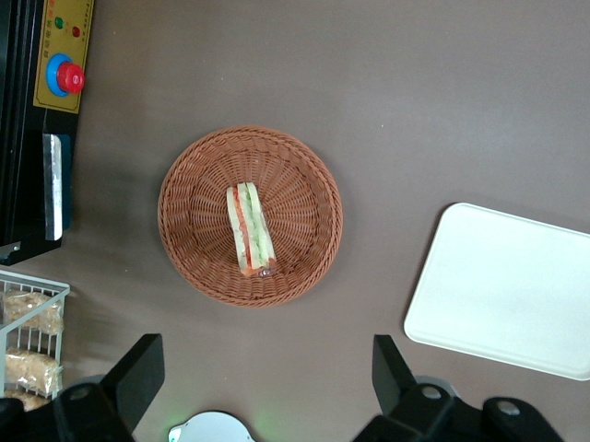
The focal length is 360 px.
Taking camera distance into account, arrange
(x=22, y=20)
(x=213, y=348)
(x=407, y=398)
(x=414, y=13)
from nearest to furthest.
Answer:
(x=407, y=398), (x=22, y=20), (x=414, y=13), (x=213, y=348)

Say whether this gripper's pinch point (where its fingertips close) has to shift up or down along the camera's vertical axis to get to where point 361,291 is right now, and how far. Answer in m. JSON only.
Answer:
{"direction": "down", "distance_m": 0.065}

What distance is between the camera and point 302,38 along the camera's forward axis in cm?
54.9

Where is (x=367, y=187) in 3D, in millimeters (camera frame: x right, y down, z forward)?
(117, -64, 598)

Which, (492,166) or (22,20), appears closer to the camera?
(22,20)

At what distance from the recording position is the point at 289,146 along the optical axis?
0.536m

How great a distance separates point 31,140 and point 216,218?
0.277m

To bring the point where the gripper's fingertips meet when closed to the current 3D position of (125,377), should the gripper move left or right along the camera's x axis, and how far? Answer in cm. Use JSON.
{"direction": "left", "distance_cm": 4.4}

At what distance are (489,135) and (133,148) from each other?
1.916 feet

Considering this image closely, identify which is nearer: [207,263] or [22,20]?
[22,20]

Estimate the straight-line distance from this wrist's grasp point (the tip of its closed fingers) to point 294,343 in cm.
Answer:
53.4

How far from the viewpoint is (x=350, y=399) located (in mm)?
693

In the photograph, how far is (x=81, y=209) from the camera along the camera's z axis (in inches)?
24.48

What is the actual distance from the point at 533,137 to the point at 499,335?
0.351m

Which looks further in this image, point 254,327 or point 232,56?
point 254,327

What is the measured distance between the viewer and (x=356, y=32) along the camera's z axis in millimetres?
545

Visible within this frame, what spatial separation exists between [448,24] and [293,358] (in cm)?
62.2

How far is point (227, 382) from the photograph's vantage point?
0.695 m

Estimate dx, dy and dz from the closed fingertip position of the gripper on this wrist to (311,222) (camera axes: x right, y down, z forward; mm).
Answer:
(35, -58, 439)

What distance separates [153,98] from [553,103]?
0.636 metres

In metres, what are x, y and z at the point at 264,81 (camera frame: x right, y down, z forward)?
(-0.053, -0.229, 0.565)

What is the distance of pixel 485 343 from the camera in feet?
2.142

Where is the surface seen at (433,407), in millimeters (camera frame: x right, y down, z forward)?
(38, 50, 98)

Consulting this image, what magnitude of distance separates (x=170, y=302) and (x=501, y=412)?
64.2 cm

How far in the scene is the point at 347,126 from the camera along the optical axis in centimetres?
57.7

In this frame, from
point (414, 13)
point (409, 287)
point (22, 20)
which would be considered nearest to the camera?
point (22, 20)

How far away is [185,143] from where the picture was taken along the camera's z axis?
0.591 meters
